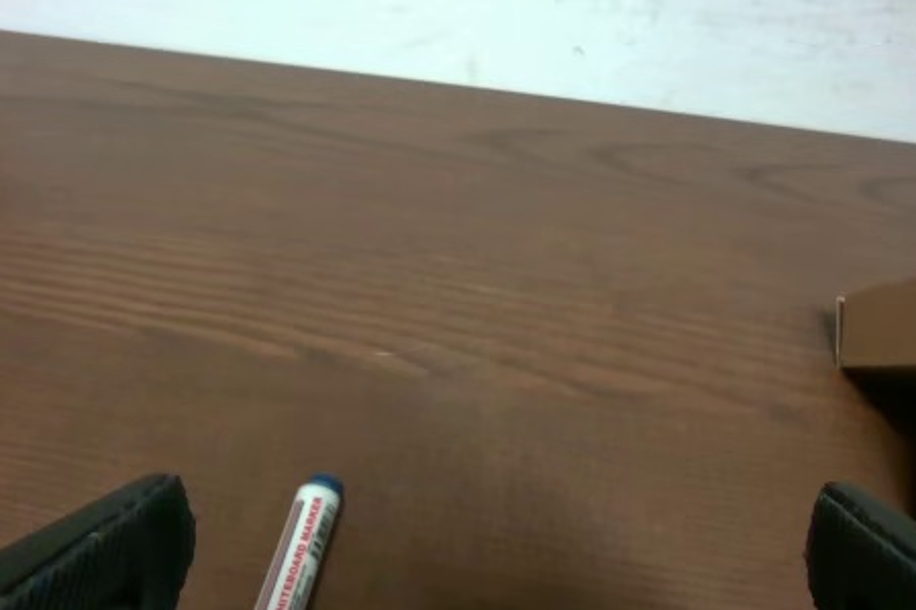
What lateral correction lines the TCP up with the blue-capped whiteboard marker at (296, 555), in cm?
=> left: 6.7 centimetres
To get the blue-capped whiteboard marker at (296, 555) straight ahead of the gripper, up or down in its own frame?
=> down
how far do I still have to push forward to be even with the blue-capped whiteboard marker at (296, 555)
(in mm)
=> 88 millimetres
